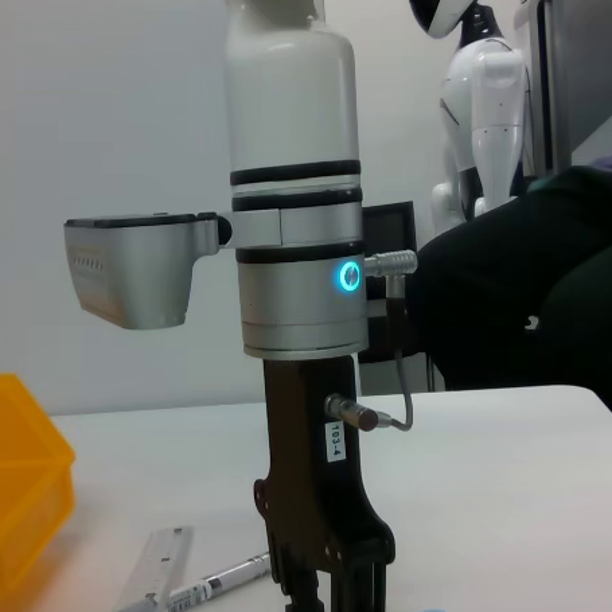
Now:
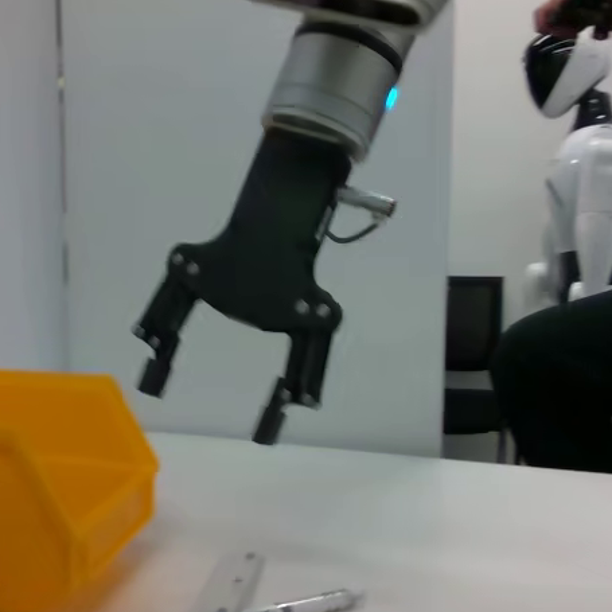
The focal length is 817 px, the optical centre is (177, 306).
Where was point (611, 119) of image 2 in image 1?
[495, 31]
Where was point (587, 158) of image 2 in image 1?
[476, 73]
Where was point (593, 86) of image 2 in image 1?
[475, 1]
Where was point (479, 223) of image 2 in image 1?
[383, 151]
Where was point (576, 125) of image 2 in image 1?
[462, 43]
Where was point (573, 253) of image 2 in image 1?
[474, 169]
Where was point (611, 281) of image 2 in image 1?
[512, 192]
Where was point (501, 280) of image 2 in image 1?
[410, 205]
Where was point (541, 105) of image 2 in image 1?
[427, 27]
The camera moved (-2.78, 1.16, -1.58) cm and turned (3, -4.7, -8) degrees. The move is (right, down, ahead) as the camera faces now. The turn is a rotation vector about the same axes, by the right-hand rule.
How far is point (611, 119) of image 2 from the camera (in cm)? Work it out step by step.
Match in image 1: (495, 31)
Lens distortion: small
Corrected for the turn = (495, 31) rotated by (-3, 4.7, 8) degrees = (603, 121)
Shift in x = 603 − 611 = -8 px, too small to triangulate
Estimated depth ≈ 196.0 cm
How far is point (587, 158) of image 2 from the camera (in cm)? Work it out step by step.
Match in image 1: (476, 73)
Lens distortion: small
Corrected for the turn = (476, 73) rotated by (-3, 4.7, 8) degrees = (578, 160)
Shift in x = 578 − 587 = -9 px, too small to triangulate
Estimated depth ≈ 180.0 cm
